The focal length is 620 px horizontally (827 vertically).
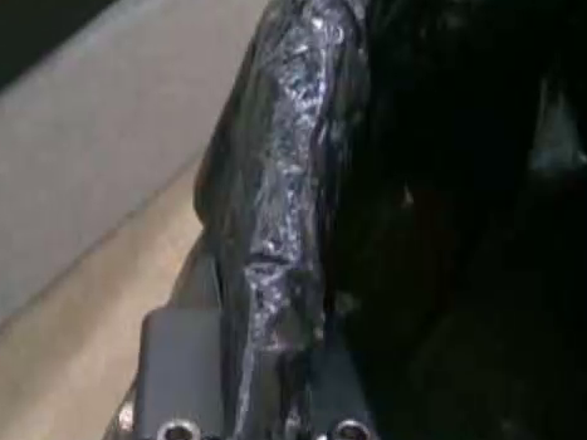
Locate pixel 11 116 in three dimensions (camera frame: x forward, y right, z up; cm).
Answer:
(45.0, -21.6, 6.1)

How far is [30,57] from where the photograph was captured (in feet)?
1.48

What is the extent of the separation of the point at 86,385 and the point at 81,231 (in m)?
0.12

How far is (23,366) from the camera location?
0.50 meters

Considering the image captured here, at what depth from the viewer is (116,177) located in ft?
1.94

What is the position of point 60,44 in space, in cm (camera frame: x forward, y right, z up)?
(48.2, -18.8, 10.7)

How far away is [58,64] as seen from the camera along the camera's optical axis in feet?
1.56

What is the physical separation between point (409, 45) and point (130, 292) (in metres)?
0.46

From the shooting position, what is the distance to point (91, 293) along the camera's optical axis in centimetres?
56.9

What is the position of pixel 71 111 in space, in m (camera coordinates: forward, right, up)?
(0.506, -0.189, 0.070)

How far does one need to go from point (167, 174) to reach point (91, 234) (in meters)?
0.11

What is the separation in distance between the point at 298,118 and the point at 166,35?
1.676ft

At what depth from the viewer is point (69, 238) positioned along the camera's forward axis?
1.833ft

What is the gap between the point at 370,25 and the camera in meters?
0.13

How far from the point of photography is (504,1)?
0.17m

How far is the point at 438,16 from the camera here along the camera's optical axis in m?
0.17
